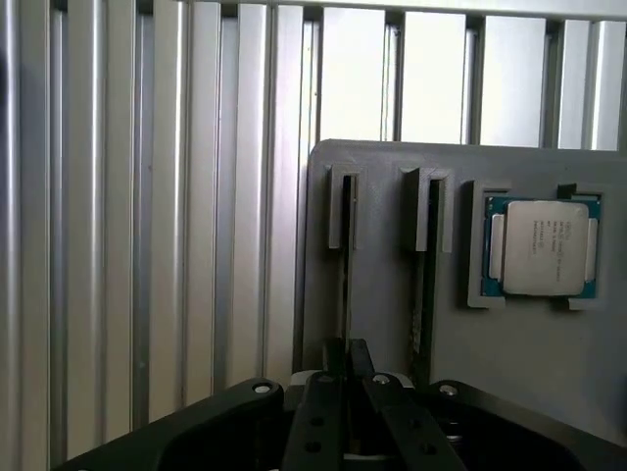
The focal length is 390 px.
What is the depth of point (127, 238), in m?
0.19
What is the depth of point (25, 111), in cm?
18.3
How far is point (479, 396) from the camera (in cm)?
9.7
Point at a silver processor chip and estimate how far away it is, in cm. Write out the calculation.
Position in the image: (545, 231)
Edges: (543, 296), (548, 201)
Size in pixels = √((548 − 543)² + (296 − 201)²) = 95 px
Real size ≈ 4.2 cm
Distance = focal length × real size ÷ size in pixels = 390 × 4.2 ÷ 95 = 17.2 cm
